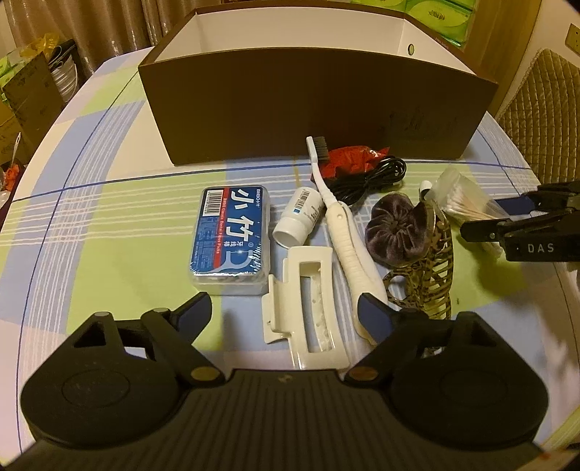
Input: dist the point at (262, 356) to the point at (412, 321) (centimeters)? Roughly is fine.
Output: 12cm
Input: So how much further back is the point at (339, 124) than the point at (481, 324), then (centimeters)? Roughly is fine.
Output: 15cm
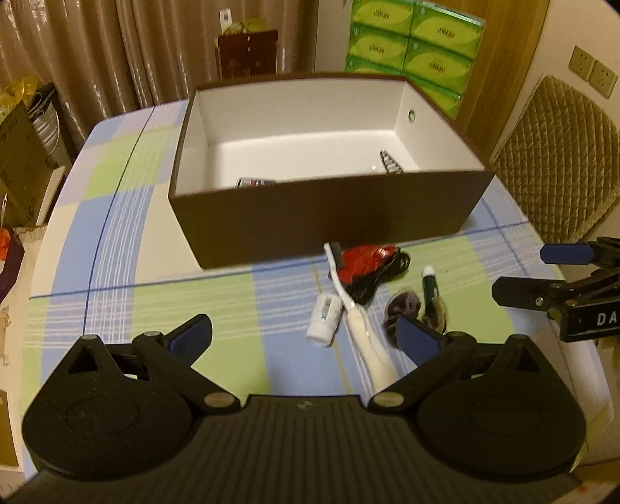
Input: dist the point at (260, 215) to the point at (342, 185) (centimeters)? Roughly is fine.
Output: 8cm
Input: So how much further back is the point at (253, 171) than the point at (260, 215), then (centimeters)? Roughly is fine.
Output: 14cm
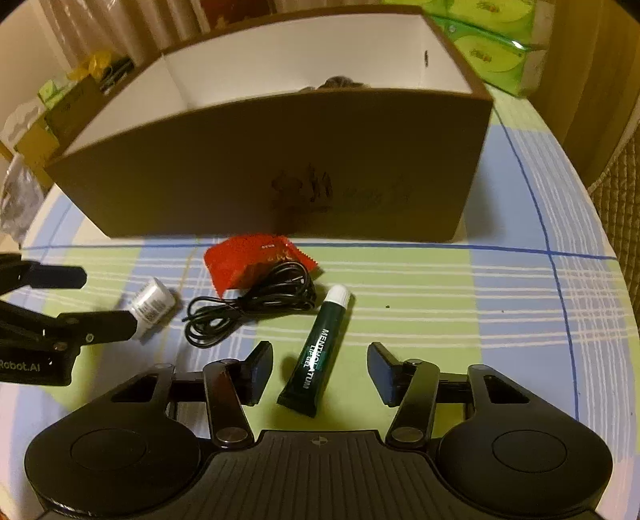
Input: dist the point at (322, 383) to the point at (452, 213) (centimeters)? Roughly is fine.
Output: 13cm
